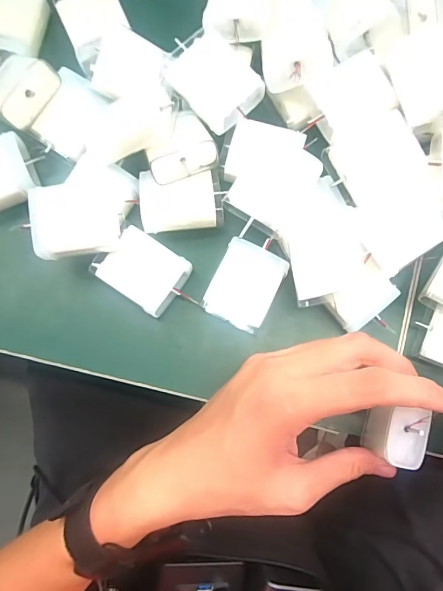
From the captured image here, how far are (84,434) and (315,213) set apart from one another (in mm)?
295

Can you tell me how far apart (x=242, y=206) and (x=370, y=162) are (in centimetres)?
8.5

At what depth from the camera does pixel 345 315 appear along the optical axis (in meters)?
0.259

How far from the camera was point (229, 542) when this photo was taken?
1.281ft

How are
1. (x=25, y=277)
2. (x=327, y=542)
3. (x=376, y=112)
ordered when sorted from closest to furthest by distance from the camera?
(x=376, y=112) → (x=25, y=277) → (x=327, y=542)

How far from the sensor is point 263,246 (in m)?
0.274

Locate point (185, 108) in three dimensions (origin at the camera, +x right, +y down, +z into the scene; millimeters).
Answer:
(-22, -116, 284)

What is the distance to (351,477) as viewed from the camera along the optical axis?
22.4 cm

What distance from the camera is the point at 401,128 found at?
0.856ft

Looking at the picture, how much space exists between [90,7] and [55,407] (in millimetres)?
321

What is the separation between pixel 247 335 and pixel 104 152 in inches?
5.76

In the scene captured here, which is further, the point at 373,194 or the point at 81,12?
the point at 81,12

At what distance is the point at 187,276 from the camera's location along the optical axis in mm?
284

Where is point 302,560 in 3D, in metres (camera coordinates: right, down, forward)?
(0.080, 0.266, 0.384)

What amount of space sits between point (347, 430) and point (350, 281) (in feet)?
0.323

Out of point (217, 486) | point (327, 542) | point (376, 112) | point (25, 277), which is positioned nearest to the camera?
point (217, 486)

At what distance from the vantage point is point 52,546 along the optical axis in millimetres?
260

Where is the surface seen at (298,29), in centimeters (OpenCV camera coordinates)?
(5.0, -16.6, 28.5)

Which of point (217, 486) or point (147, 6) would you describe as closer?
point (217, 486)

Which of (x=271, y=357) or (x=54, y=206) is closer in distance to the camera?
(x=271, y=357)

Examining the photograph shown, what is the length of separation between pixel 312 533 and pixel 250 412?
27.7cm

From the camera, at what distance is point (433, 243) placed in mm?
250

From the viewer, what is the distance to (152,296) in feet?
0.881
